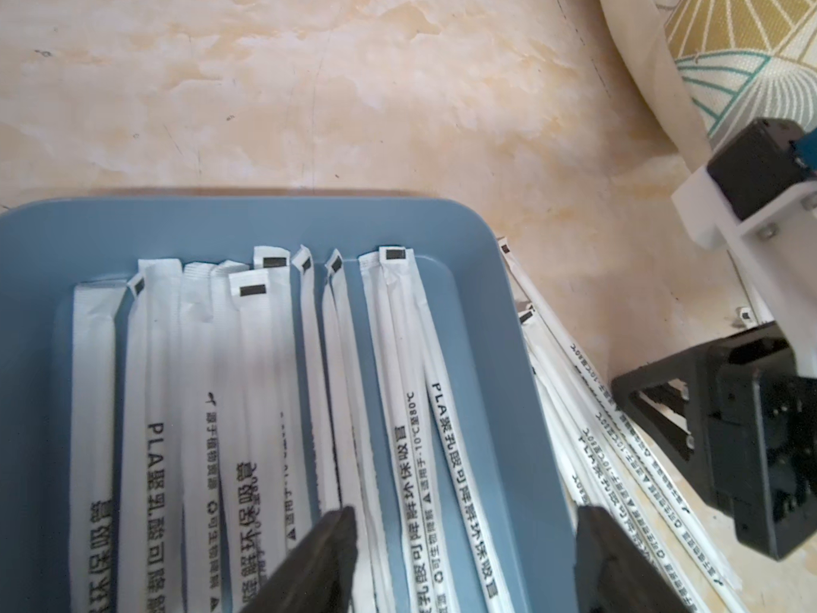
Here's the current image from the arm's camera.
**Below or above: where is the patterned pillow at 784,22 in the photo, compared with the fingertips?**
In the photo, the patterned pillow at 784,22 is above the fingertips.

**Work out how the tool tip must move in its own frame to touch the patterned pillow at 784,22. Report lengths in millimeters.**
It needs 173 mm to the right, 117 mm up and 191 mm forward.

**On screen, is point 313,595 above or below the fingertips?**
In the frame, point 313,595 is below the fingertips.

